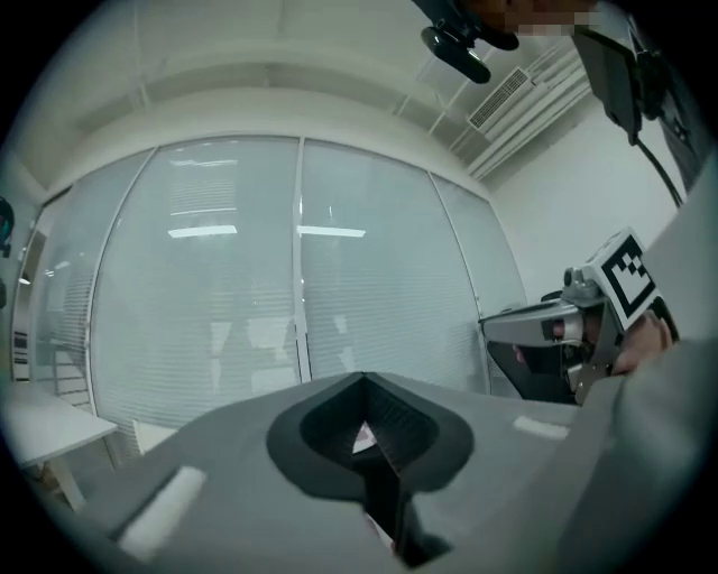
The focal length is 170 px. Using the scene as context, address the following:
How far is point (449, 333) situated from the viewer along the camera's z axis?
83.9 cm

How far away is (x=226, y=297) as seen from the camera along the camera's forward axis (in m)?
0.527

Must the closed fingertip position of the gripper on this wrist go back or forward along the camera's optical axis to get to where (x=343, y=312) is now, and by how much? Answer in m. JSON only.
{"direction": "forward", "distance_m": 0.572}

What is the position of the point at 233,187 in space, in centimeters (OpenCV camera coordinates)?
(-62.5, -49.2, 64.0)

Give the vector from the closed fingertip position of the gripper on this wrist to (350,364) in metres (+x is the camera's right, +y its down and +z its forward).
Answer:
(-0.051, 0.253, 0.522)

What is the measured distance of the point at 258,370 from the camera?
1.652 ft

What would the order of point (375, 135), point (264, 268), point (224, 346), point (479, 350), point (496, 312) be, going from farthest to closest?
point (375, 135), point (496, 312), point (479, 350), point (264, 268), point (224, 346)

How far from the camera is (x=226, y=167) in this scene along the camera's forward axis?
64.7cm

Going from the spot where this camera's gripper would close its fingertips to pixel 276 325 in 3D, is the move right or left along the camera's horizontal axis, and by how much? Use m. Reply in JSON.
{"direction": "left", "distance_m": 0.318}

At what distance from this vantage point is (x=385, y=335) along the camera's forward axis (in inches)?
28.15

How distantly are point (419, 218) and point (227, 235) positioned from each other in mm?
1051

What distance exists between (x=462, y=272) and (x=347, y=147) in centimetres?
119.4

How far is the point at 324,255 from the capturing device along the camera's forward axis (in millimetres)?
719

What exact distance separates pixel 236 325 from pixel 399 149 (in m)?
1.738

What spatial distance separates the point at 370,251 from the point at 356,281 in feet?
0.590

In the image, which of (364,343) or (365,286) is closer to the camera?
(364,343)

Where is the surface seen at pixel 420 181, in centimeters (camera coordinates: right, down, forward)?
(46.5, -84.8, 116.9)

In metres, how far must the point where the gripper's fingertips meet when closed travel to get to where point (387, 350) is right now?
0.636

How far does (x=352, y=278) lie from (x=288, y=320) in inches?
12.43

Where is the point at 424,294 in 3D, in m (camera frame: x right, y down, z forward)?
(0.330, 0.034, 0.850)

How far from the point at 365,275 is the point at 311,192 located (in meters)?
0.519

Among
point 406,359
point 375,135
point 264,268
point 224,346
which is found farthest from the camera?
point 375,135

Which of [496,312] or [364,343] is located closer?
[364,343]

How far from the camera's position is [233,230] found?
598 millimetres

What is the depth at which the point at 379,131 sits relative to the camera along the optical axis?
4.050 feet

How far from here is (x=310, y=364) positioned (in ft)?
1.895

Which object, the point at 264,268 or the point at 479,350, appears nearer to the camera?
the point at 264,268
